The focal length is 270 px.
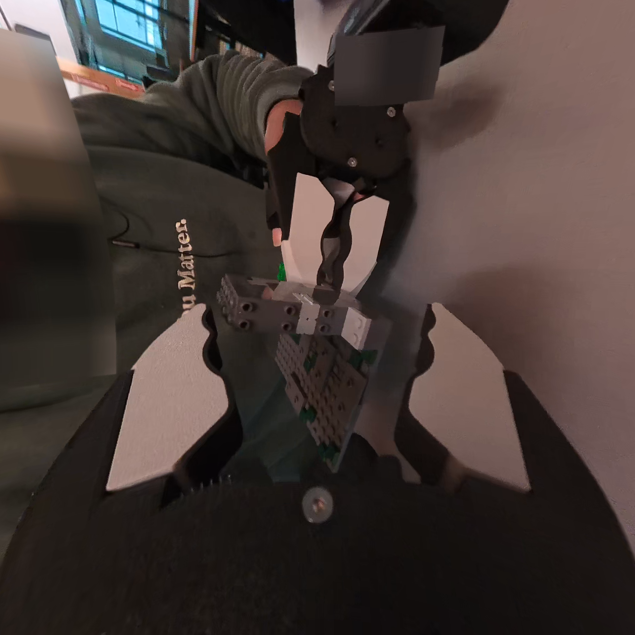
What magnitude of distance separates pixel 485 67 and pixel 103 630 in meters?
0.26

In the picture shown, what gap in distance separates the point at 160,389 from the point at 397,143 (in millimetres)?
190

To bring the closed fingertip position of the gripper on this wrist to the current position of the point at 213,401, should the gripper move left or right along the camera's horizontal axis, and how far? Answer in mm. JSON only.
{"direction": "left", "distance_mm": 29}

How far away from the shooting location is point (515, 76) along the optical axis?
144mm

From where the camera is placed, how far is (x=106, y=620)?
1.47 inches

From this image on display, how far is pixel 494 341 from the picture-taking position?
15.3 centimetres

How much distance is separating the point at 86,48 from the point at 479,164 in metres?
6.12

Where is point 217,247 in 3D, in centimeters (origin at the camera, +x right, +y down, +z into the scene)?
(-11.4, -8.0, 30.4)

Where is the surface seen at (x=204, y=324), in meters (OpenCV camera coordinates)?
(-0.045, 0.003, 0.105)

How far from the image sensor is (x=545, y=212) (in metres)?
0.13

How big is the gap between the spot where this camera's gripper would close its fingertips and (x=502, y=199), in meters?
0.12

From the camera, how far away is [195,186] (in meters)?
0.32

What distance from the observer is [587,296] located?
0.12m

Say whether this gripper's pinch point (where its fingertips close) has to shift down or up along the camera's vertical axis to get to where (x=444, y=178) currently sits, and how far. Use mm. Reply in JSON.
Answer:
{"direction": "up", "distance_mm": 86}

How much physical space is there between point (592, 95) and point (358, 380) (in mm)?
166

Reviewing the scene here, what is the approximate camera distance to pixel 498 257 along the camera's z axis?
151mm

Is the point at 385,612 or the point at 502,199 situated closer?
the point at 385,612

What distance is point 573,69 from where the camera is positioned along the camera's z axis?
12.3 centimetres

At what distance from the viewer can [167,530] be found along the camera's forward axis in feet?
0.15

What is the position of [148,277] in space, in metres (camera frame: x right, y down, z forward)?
(-0.172, -0.041, 0.270)

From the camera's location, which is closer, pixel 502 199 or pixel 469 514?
pixel 469 514

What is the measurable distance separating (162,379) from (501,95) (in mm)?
219

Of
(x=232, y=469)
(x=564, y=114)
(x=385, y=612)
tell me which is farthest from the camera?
(x=232, y=469)

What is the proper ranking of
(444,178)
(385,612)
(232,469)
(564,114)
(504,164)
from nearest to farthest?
(385,612), (564,114), (504,164), (444,178), (232,469)

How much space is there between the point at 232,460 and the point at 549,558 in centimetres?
30.0

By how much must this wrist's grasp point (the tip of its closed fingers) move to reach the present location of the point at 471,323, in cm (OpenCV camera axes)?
(9.5, 1.2, 2.1)
